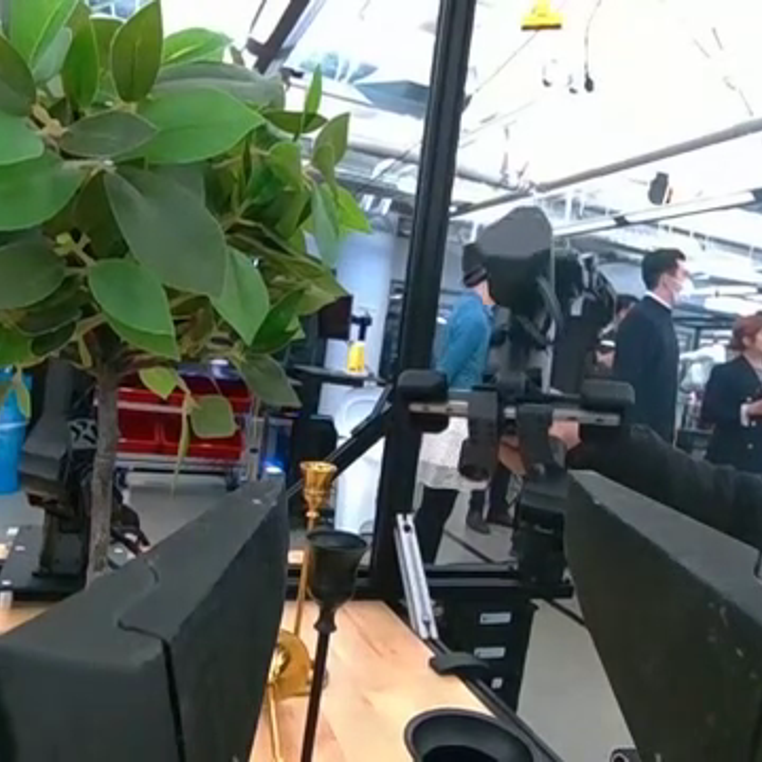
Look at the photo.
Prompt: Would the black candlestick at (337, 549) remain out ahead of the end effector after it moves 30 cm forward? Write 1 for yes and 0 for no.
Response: 0

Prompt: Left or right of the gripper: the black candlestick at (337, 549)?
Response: Left.

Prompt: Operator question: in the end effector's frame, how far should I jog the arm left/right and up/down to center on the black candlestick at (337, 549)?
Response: Left by 2.6 cm, then down by 12.6 cm.

